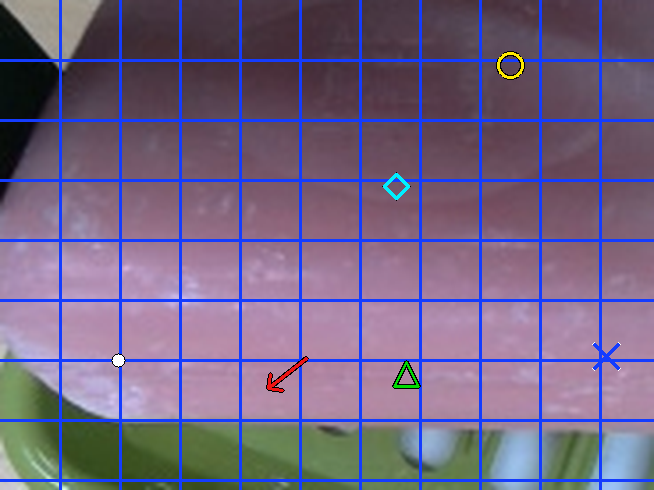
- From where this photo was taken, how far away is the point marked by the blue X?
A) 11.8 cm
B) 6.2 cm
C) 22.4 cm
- B) 6.2 cm
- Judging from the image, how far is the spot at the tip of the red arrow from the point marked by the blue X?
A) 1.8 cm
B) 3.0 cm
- B) 3.0 cm
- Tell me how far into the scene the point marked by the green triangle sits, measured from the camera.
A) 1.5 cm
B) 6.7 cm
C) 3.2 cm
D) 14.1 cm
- B) 6.7 cm
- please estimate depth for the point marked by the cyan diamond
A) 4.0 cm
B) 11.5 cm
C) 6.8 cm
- C) 6.8 cm
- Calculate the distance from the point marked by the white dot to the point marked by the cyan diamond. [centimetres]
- 2.9 cm
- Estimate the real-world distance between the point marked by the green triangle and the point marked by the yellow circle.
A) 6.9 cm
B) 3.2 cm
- B) 3.2 cm
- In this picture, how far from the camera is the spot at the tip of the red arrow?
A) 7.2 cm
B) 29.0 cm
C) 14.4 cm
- A) 7.2 cm
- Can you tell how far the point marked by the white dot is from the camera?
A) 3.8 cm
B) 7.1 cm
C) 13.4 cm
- B) 7.1 cm
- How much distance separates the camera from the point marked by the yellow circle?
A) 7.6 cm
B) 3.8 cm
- A) 7.6 cm
